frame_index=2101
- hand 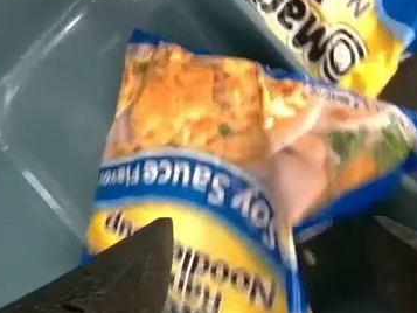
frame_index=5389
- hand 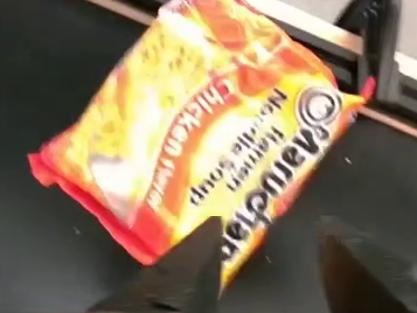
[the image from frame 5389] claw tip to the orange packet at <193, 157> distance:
86 mm
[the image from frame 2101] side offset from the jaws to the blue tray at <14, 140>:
left 124 mm
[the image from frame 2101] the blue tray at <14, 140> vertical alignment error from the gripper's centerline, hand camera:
up 5 mm
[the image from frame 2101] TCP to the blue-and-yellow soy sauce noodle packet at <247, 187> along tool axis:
10 mm
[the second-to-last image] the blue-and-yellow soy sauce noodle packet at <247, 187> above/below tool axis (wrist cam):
up 12 mm
